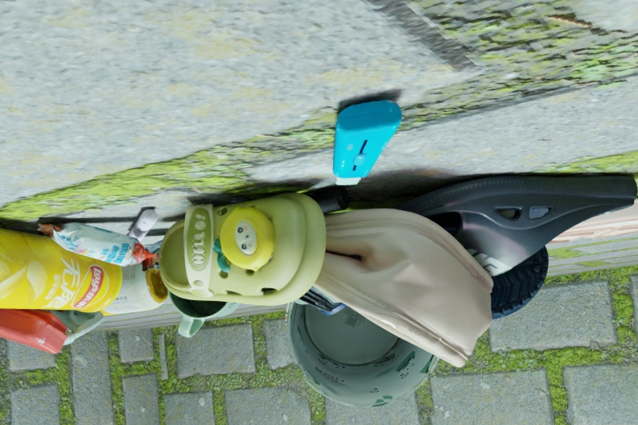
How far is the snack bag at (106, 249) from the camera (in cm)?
64.3
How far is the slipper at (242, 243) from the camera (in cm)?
61.5
